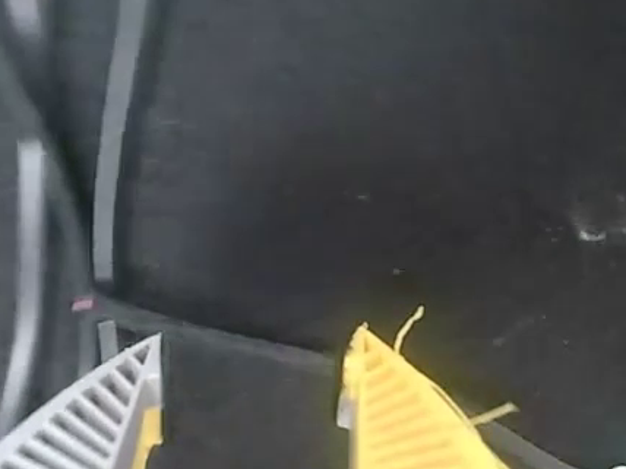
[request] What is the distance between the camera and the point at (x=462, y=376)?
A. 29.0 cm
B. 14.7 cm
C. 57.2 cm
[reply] B.
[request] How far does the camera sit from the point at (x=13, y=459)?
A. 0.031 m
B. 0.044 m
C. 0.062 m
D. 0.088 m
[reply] D.
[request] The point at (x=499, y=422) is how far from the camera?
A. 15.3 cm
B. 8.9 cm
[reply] A.
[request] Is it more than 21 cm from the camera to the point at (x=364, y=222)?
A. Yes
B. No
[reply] B.
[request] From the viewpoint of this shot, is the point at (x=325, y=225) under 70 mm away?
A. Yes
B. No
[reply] B.
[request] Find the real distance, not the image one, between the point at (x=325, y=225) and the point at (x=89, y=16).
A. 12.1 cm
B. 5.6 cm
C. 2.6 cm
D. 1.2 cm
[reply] B.
